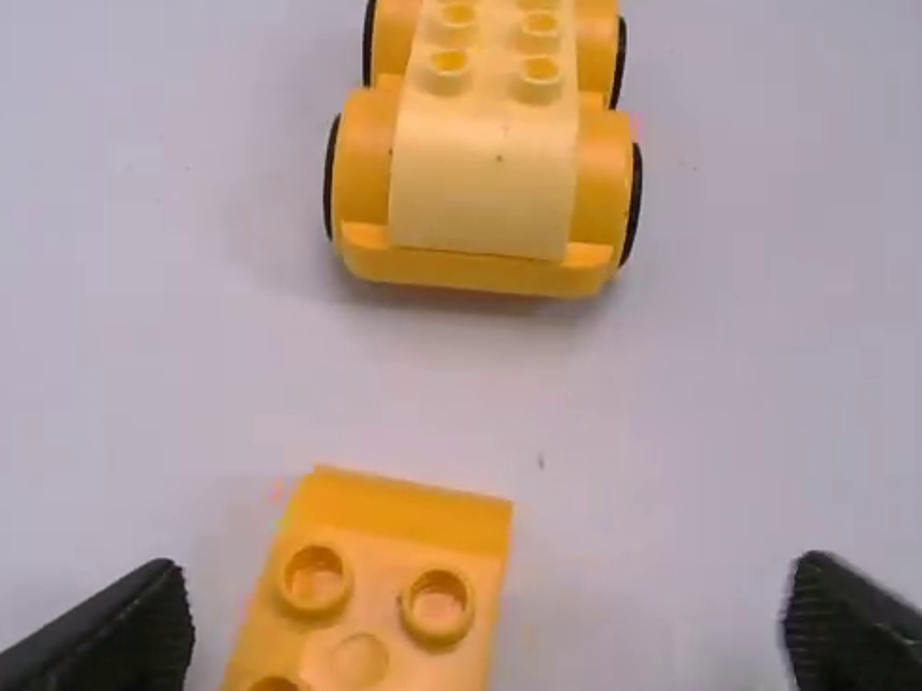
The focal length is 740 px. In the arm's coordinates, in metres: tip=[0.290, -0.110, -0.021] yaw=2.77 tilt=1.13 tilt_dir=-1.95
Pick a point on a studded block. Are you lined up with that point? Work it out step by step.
Studded block: at (359, 641)
Spot straight below the gripper: (483, 598)
Offset right in the image ≈ -0.015 m
Offset up in the image ≈ -0.005 m
Image right, in the arm's axes = (cos(yaw), sin(yaw)) = (cos(2.77), sin(2.77)) = (-0.932, 0.363)
Image up, in the arm's axes = (-sin(yaw), cos(yaw)) = (-0.363, -0.932)
Move = offset right * image right + offset up * image up = -0.015 * (-0.932, 0.363) + (-0.005) * (-0.363, -0.932) = (0.016, -0.001) m
Goal = tip + move = (0.290, -0.110) + (0.016, -0.001) = (0.306, -0.111) m
Length of the move = sqrt(0.016^2 + (-0.001)^2) = 0.016 m
Lined up (within 0.02 m)? 0.016 < 0.02, so yes
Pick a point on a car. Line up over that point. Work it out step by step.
Car: at (487, 153)
Spot straight below the gripper: (483, 598)
Offset right in the image ≈ 0.002 m
Offset up in the image ≈ 0.070 m
Image right, in the arm's axes = (cos(yaw), sin(yaw)) = (cos(2.77), sin(2.77)) = (-0.932, 0.363)
Image up, in the arm's axes = (-sin(yaw), cos(yaw)) = (-0.363, -0.932)
Move = offset right * image right + offset up * image up = 0.002 * (-0.932, 0.363) + 0.070 * (-0.363, -0.932) = (-0.027, -0.065) m
Goal = tip + move = (0.290, -0.110) + (-0.027, -0.065) = (0.263, -0.175) m
Length of the move = sqrt((-0.027)^2 + (-0.065)^2) = 0.070 m
Lined up to begin with (within 0.02 m)? 0.070 >= 0.02, so no
